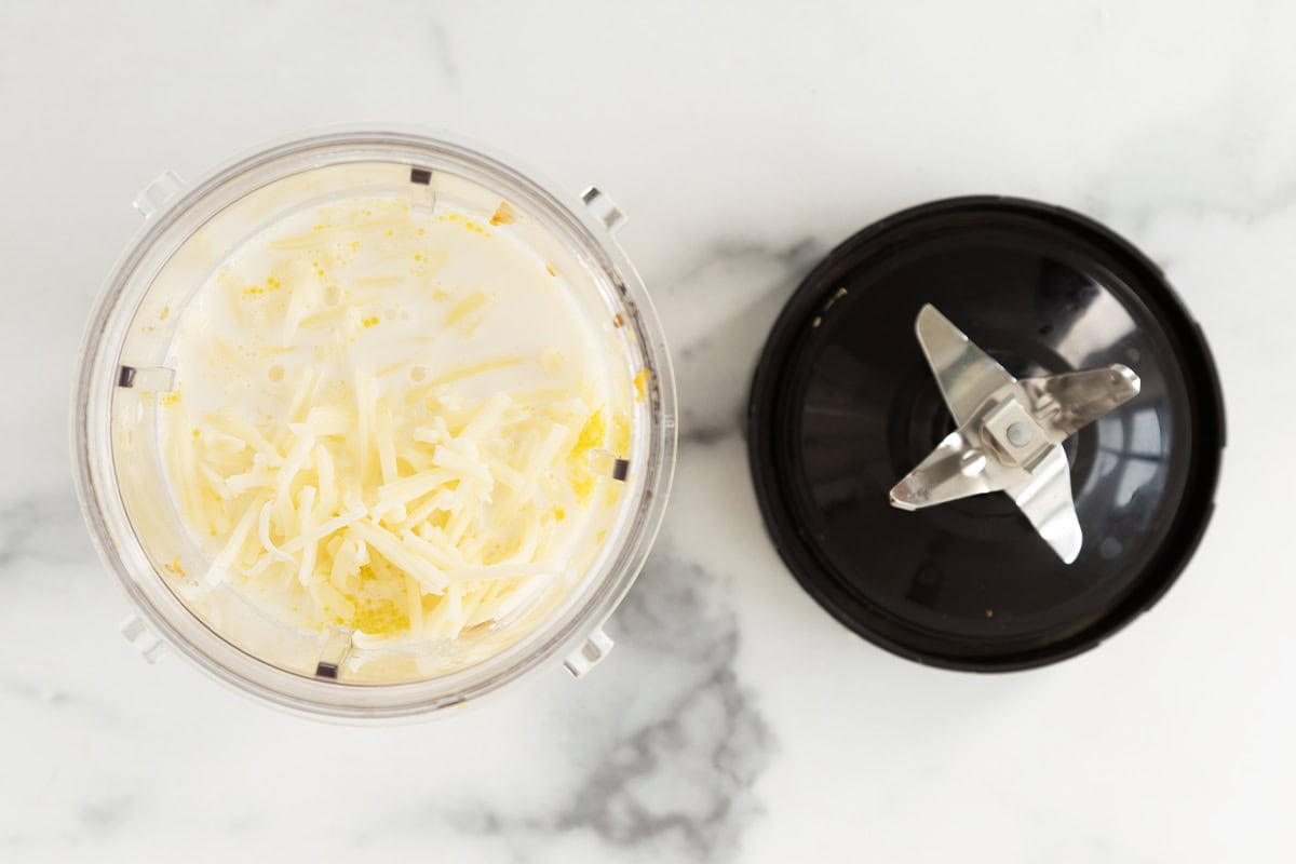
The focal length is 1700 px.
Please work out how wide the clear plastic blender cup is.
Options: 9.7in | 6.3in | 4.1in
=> 4.1in
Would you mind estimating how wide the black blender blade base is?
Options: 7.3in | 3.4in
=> 3.4in
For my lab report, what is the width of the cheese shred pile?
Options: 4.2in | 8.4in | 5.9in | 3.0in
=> 3.0in
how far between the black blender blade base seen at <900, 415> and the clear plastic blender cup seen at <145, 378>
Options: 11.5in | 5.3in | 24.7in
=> 5.3in
